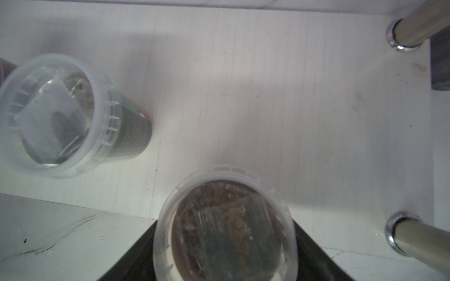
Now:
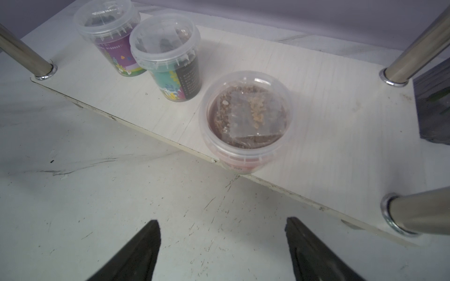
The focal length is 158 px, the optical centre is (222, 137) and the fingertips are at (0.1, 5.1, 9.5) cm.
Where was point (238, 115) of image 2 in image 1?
[213, 251]
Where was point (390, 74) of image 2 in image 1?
[402, 36]
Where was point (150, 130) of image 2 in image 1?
[111, 210]
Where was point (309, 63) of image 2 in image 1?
[290, 39]
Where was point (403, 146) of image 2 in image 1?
[411, 147]
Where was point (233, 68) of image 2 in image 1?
[187, 81]
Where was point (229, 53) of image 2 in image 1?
[174, 52]
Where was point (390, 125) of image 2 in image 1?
[398, 119]
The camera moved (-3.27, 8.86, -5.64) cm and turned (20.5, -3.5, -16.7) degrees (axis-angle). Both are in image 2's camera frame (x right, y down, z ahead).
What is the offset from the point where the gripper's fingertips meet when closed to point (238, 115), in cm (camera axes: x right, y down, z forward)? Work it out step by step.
Match in image 1: (213, 251)
Lens distortion: small
Without the rotation = (213, 251) rotated by (-20.5, 3.5, 16.7) degrees = (164, 360)
Shift in y = 360 - 115 = 245 px
Pixels from centre = 360 - 137 = 223 px
Depth = (focal length * move down - pixels from centre * move ahead) / shift = (158 * 8.86 - 223 * (-5.64)) / 245 = (1399.88 - (-1257.72)) / 245 = 2657.6 / 245 = 10.8 cm
Right of the camera = (x - centre x) * depth / focal length = (238 - 222) * 10.8 / 158 = 1.1 cm
Down from the camera = (y - centre y) * depth / focal length = (115 - 137) * 10.8 / 158 = -1.5 cm
From the fingertips = (right, down, depth) - fingertips = (1.1, -1.5, 10.8) - (0.1, 5.1, 9.5) = (1.0, -6.6, 1.3) cm
Is that point where the fingertips would close? no
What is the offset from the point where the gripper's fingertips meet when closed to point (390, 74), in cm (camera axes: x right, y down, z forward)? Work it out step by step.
Match in image 1: (402, 36)
Lens distortion: small
Without the rotation = (402, 36) rotated by (-20.5, 3.5, 16.7) degrees = (420, 151)
Shift in y = 151 - 74 = 77 px
Pixels from centre = 151 - 137 = 14 px
Depth = (focal length * move down - pixels from centre * move ahead) / shift = (158 * 8.86 - 14 * (-5.64)) / 77 = (1399.88 - (-78.96)) / 77 = 1478.84 / 77 = 19.2 cm
Right of the camera ≈ 20.5 cm
Down from the camera ≈ -7.1 cm
From the fingertips = (right, down, depth) - fingertips = (20.5, -7.1, 19.2) - (0.1, 5.1, 9.5) = (20.4, -12.2, 9.7) cm
Is that point where the fingertips would close? no
